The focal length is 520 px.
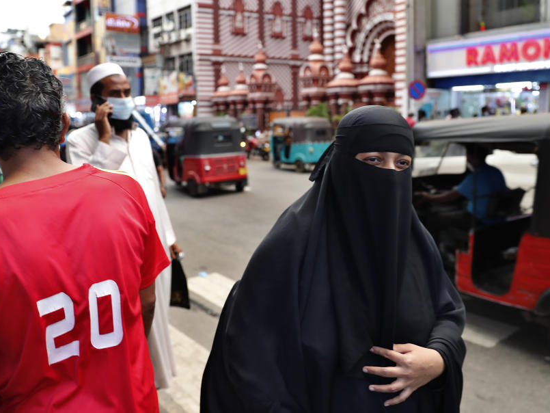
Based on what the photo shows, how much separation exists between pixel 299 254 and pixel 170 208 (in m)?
11.0

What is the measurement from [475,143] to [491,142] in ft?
1.00

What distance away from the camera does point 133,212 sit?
1.67 metres

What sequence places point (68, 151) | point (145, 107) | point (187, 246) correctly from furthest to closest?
point (145, 107) → point (187, 246) → point (68, 151)

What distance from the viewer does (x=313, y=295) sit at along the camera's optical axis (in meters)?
1.77

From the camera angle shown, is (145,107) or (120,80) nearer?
(120,80)

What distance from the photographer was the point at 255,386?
1.71 m

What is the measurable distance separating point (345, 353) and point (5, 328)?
1.02 meters

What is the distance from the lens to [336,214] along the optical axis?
1.89 metres

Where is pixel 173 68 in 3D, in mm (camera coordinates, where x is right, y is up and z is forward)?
(-7782, 10535, 40221)

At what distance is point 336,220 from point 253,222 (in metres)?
8.46

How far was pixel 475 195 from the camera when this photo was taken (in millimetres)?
5248

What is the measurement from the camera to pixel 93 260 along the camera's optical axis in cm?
153

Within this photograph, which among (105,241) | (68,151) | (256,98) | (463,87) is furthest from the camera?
(256,98)

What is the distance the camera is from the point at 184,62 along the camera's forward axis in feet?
127

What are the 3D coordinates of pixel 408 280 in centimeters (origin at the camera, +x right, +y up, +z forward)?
(49, -27, 191)

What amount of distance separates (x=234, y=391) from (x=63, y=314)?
643 mm

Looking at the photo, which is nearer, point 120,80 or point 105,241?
point 105,241

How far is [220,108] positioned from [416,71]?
55.5 feet

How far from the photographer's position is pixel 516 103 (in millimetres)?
30539

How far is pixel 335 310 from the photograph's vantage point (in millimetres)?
1771

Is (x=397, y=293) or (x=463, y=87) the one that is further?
(x=463, y=87)

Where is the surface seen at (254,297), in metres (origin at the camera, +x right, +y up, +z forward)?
(-0.07, -0.32, 1.81)
